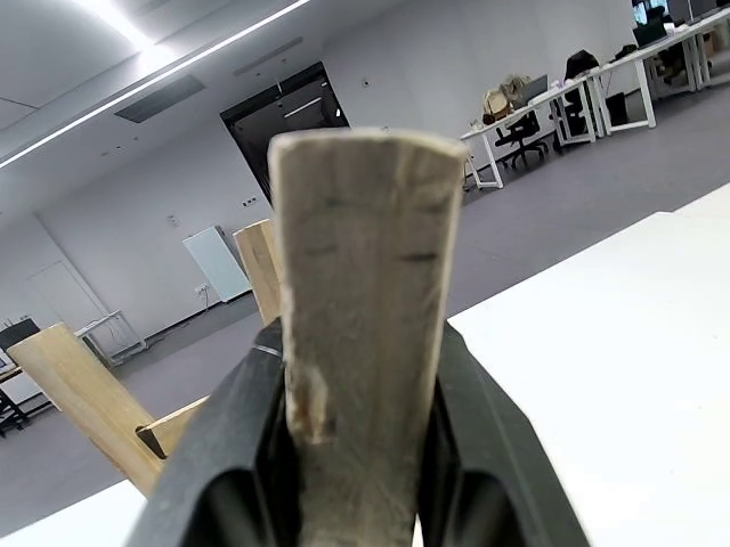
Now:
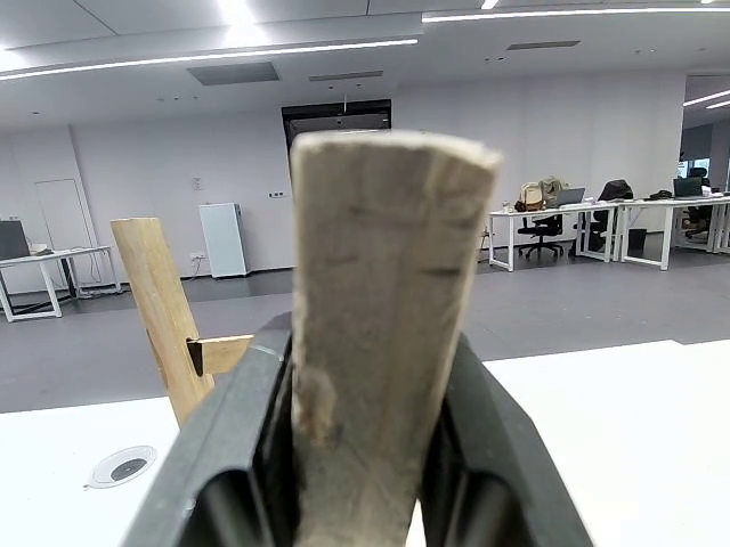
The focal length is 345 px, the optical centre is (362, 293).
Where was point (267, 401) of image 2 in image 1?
on the gripper
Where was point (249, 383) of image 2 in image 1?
on the gripper
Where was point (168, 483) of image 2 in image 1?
on the gripper
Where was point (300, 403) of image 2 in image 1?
on the gripper
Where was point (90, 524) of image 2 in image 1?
out of view
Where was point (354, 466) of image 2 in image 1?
moved
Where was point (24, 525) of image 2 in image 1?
out of view
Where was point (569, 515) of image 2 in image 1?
on the gripper
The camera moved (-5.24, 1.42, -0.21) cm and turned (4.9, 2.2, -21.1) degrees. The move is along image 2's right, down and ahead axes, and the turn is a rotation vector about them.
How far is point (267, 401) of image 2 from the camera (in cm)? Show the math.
Same point in image 1: it moves with the camera, so can't triangulate
Depth ≈ 6.1 cm
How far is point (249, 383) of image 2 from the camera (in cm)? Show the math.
Same point in image 1: it moves with the camera, so can't triangulate
Depth ≈ 6.4 cm
